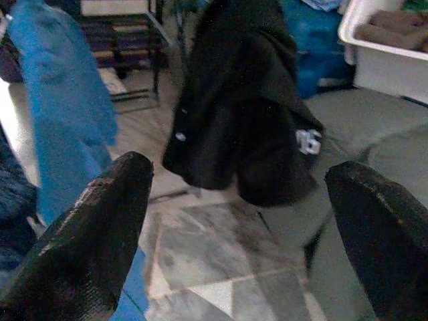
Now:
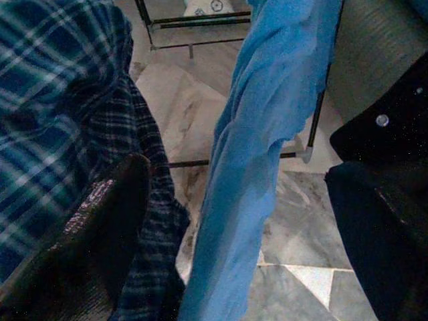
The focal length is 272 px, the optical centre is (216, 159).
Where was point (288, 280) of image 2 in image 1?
[194, 301]
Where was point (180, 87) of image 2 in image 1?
hidden
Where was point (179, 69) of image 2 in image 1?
hidden
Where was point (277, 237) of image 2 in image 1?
[180, 265]
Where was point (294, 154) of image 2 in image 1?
[186, 192]
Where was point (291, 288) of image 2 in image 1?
[197, 308]
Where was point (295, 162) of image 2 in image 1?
[189, 199]
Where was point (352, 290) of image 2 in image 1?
[248, 294]
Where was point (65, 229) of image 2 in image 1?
on the gripper
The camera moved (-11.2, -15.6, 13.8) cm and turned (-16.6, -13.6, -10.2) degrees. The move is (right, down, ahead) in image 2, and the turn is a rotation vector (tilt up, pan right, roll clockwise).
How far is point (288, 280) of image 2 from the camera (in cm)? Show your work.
In image 1: (194, 301)
Lens distortion: small
Without the rotation = (194, 301) rotated by (16.6, 13.6, 10.2) degrees = (242, 212)
Parallax in y = 212 - 280 = -68 px
Pixels from centre = 212 - 159 = 53 px
Depth = (focal length * move down - pixels from centre * move ahead) / parallax = (272 * (-15.6) - 53 * 13.8) / (-68) = (-4243.2 - 731.4) / (-68) = -4974.6 / (-68) = 73.2 cm
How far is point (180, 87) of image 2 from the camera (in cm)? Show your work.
In image 1: hidden, so can't triangulate
Depth by eye: about 104.3 cm
